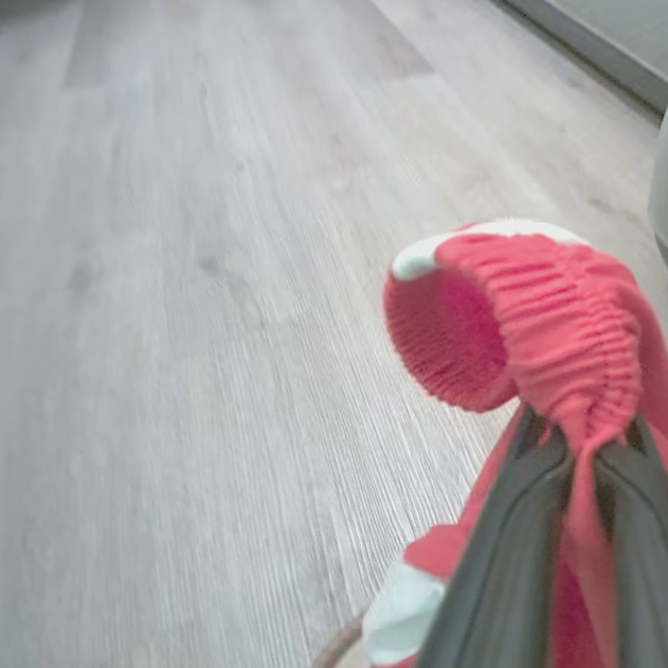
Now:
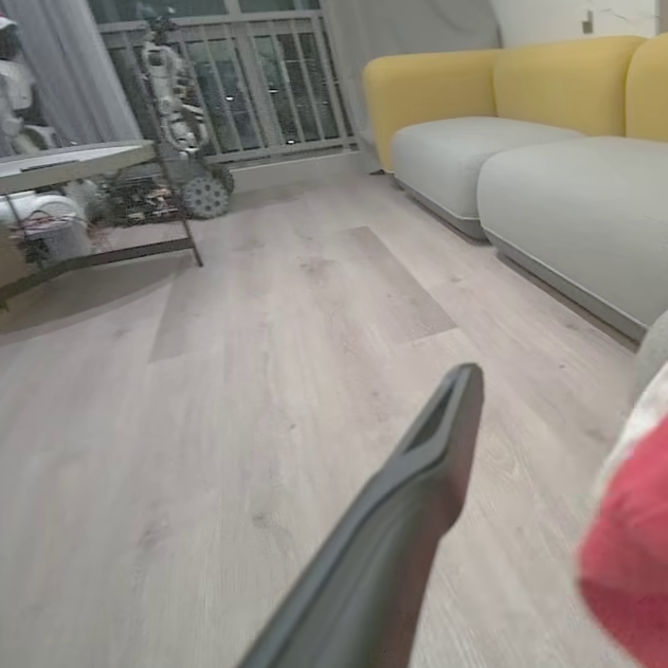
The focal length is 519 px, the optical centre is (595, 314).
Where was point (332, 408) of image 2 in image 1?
[288, 151]
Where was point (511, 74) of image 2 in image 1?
out of view
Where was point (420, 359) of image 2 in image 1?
[392, 105]
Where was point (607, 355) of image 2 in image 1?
[616, 120]
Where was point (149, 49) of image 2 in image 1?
out of view
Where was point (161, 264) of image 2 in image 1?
out of view
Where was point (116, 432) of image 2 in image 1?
[31, 165]
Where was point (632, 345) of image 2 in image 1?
[646, 112]
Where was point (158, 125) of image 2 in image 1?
out of view
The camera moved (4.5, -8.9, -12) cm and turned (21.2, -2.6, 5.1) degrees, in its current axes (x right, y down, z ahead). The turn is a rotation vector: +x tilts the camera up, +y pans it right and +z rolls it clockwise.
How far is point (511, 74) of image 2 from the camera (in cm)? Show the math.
Same point in image 1: out of view, so can't triangulate
Depth ≈ 267.2 cm
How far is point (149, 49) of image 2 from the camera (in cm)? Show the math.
Same point in image 1: out of view, so can't triangulate
Depth ≈ 248.2 cm
